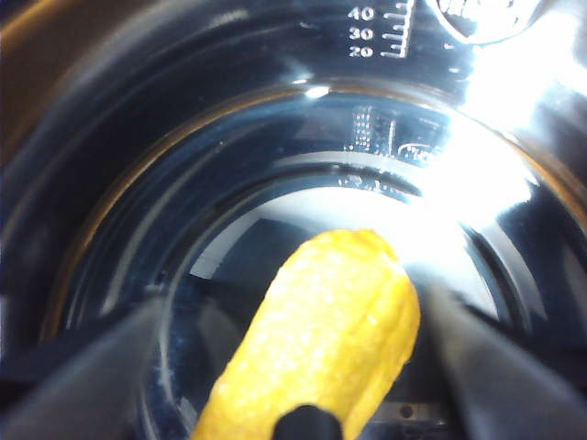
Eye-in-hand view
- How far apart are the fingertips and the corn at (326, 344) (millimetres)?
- 43 millimetres
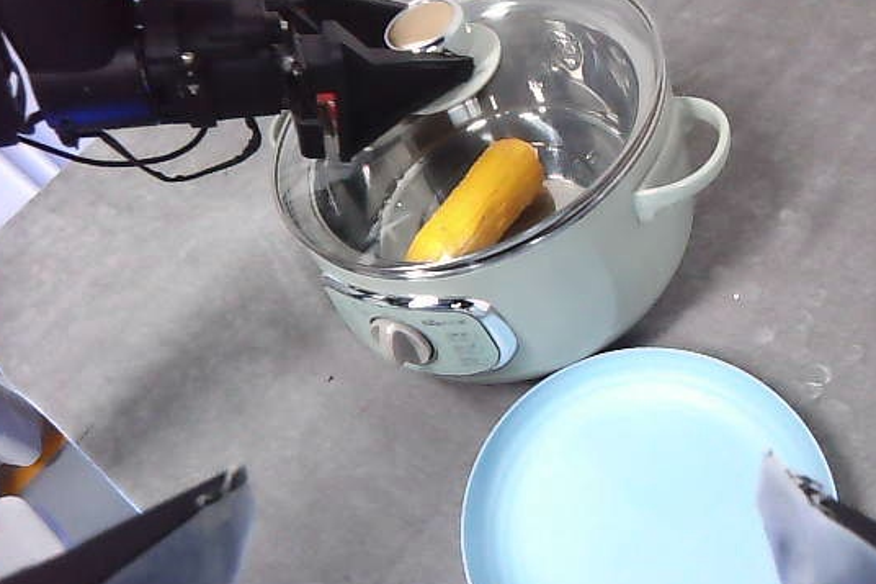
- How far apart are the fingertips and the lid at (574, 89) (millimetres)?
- 413 millimetres
